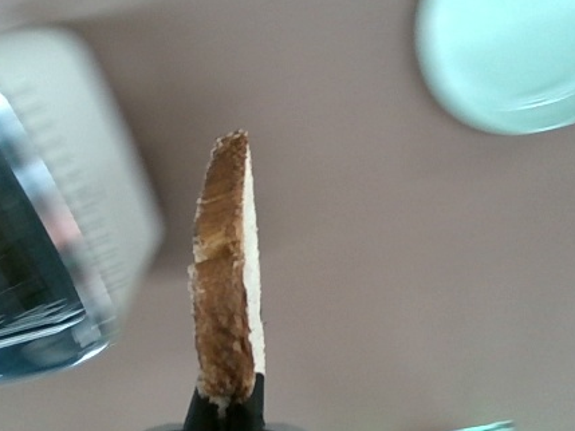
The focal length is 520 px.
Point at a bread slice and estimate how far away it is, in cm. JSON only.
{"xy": [225, 271], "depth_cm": 12.8}
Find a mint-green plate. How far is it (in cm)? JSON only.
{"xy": [550, 7], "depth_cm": 44.2}
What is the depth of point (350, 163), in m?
0.51
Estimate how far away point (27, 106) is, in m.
0.35
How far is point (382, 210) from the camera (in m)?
0.53
